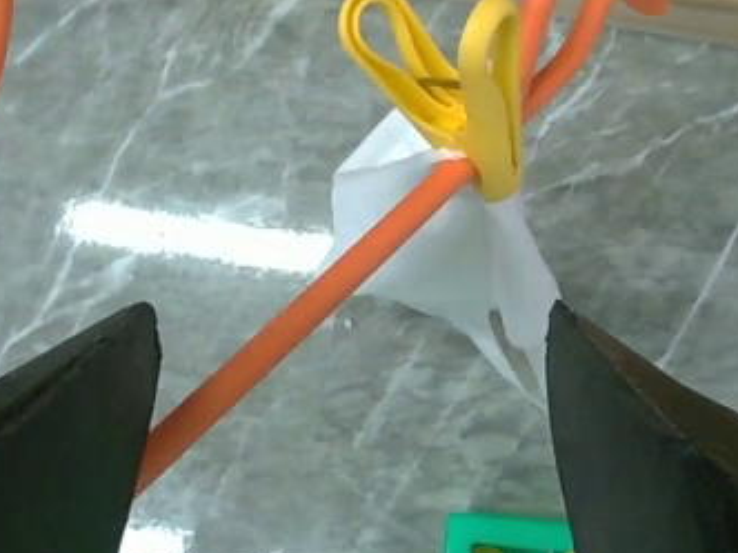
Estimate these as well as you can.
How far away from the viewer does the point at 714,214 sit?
16.7 in
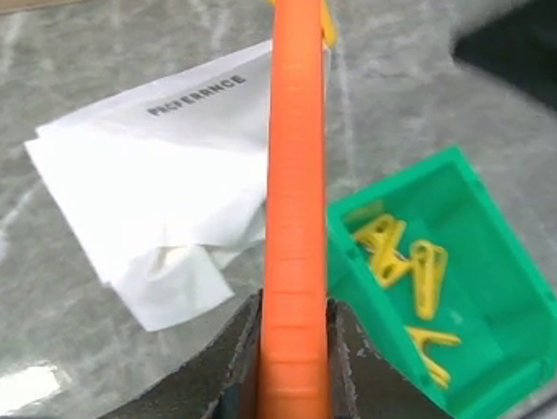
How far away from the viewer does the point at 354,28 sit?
22.4 in
